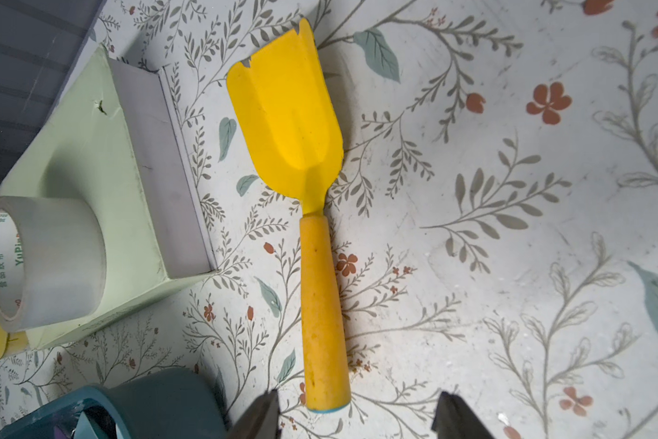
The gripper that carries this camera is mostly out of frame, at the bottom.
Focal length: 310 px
(1) Relative to the claw's center line in the wrist camera, how far up or down is the yellow shovel located at column 277, row 91? In centimetres, please. Digits only. Count down as positive.
Solution: -7.4
(2) Is the yellow shovel located at column 277, row 91 leftward or rightward of the gripper?
Solution: left
(3) How far should the end effector advance along its axis to be level with the yellow shovel located at column 277, row 91? In centimetres, please. Digits only.
Solution: 14.6
